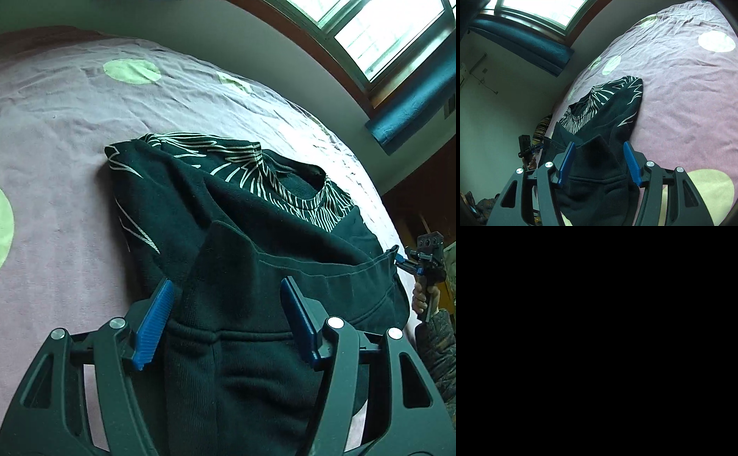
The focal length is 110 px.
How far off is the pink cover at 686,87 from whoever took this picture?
12.2 centimetres

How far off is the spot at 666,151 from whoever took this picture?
11.5 centimetres

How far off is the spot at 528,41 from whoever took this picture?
54.4 centimetres

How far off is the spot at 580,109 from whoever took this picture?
43.1 centimetres

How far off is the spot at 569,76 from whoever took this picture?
99.8 centimetres

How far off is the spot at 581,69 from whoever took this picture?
88.6 centimetres

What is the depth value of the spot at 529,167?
41.2 centimetres

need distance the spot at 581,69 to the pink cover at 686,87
90.4 centimetres

